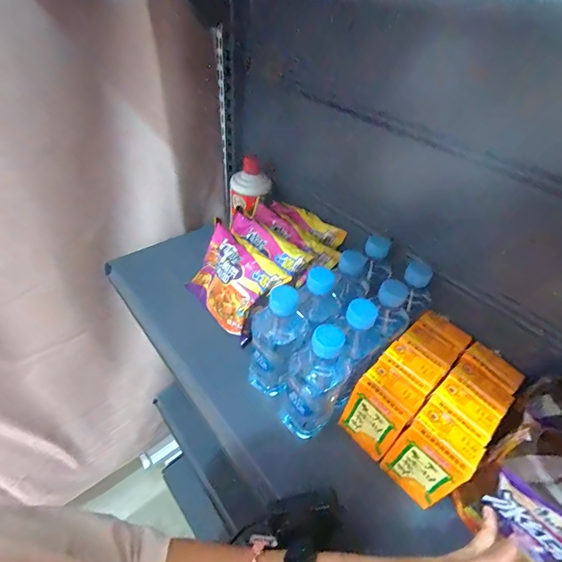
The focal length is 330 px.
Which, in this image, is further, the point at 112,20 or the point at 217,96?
the point at 217,96

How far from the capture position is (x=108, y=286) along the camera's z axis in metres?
0.72

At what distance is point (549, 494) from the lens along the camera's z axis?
0.28m

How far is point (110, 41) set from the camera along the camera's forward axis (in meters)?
0.38

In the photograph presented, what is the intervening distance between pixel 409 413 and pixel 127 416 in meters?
0.99

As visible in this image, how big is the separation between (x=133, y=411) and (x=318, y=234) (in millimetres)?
885

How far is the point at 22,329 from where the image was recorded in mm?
642

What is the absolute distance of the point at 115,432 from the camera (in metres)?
1.06

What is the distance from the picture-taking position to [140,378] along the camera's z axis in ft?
3.35

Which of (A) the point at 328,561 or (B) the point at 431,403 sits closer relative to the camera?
(A) the point at 328,561

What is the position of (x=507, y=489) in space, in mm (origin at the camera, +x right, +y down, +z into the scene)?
(204, 188, 302)

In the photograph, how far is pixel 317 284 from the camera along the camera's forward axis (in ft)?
1.35

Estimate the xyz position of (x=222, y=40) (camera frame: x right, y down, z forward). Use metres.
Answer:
(-0.095, -0.391, 0.544)

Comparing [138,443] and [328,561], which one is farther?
[138,443]

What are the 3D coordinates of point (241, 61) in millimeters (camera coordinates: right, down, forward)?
(-70, -386, 589)

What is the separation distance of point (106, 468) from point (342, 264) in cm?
112.8

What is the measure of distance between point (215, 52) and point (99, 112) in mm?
223

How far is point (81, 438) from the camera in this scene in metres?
0.98

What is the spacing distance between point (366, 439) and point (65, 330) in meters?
0.64

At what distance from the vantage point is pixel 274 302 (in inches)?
15.14

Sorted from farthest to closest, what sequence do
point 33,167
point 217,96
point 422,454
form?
point 217,96 > point 33,167 > point 422,454

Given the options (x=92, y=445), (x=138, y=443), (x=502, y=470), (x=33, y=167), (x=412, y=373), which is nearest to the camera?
(x=502, y=470)

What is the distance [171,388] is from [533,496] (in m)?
0.92
